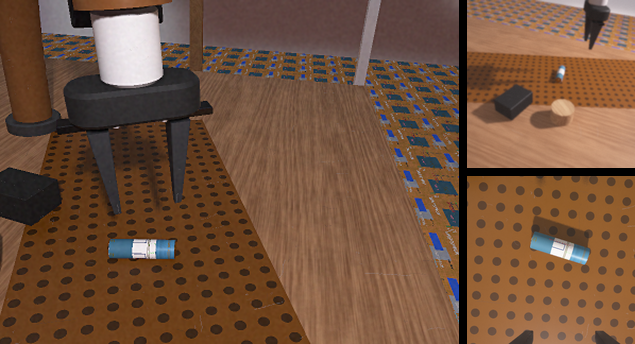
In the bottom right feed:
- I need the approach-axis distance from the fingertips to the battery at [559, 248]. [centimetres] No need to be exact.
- 9 centimetres forward.
